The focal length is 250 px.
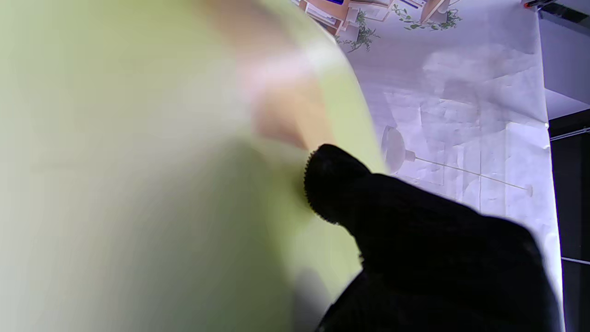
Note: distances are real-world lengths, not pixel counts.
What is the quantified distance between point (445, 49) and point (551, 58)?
1.329 meters

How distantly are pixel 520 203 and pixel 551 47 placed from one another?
157.8cm

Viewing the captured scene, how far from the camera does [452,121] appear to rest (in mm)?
718

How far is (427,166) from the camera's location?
665 millimetres

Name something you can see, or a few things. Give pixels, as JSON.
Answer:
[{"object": "folder", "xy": [138, 184]}]

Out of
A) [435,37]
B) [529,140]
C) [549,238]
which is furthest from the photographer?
[435,37]

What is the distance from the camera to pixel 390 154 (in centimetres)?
66.8

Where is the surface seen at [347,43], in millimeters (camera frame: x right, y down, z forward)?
(193, -412, 821)

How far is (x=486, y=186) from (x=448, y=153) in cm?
12.8

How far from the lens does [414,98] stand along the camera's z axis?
2.419 ft

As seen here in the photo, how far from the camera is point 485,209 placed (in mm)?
647

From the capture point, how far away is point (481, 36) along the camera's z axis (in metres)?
0.862

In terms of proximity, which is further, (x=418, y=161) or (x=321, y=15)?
(x=321, y=15)

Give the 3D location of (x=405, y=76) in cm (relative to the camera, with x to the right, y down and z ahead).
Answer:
(35.9, -28.3, 77.1)

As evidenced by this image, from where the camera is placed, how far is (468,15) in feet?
2.950

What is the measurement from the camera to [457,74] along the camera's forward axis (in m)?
0.787

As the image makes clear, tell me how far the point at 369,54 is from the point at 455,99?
29.3 centimetres

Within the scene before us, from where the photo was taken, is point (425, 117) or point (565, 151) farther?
point (565, 151)
